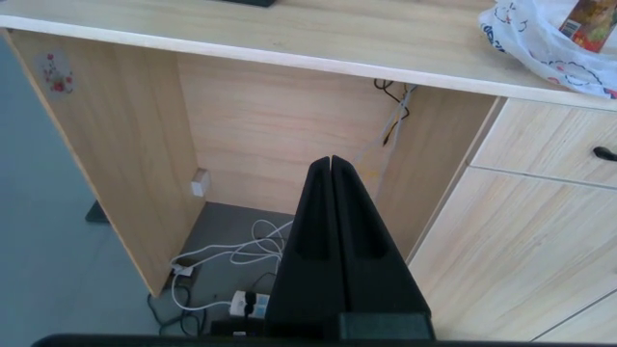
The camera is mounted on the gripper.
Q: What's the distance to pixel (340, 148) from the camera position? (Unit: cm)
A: 111.8
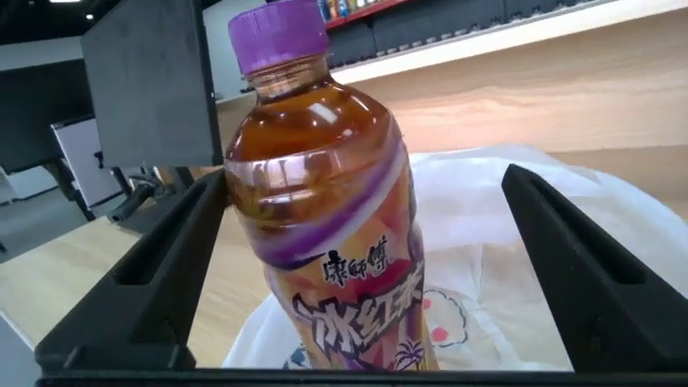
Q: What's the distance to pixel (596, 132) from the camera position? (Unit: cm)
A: 40.8
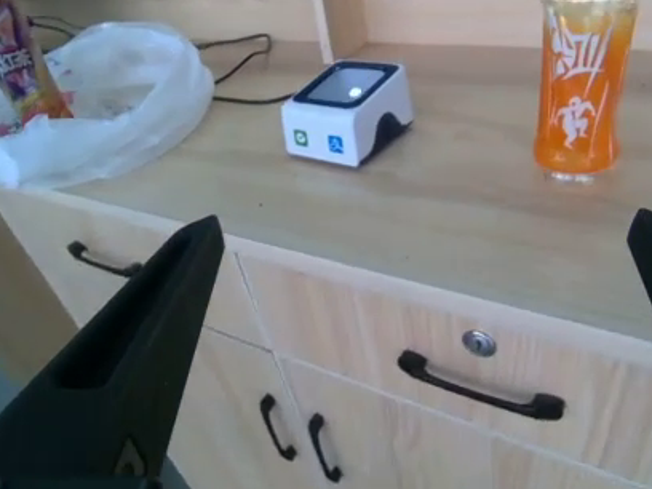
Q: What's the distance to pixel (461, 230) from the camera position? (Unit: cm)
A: 39.3
